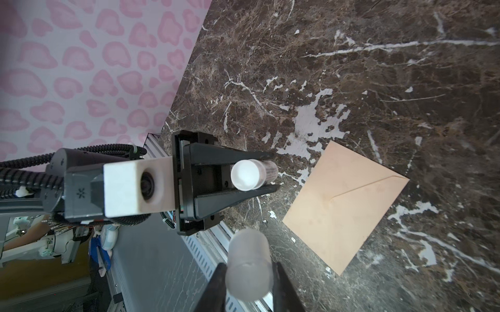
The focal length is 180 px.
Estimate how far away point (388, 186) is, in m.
0.240
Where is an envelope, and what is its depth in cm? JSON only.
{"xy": [349, 192], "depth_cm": 26.6}
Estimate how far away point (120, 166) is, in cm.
10.3
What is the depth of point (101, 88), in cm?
53.8
